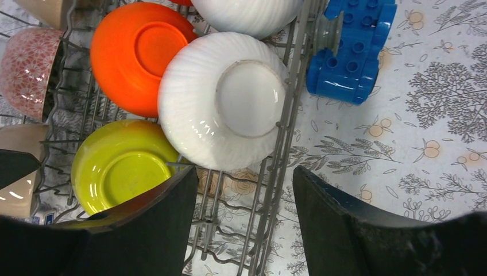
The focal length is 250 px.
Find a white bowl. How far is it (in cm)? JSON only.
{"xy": [222, 90], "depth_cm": 16.3}
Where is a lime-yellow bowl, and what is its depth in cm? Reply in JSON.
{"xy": [124, 153], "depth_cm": 20.6}
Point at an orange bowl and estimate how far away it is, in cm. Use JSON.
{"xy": [142, 33], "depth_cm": 20.1}
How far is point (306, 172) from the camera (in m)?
0.128
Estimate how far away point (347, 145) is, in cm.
23.6
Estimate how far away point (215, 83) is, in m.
0.164
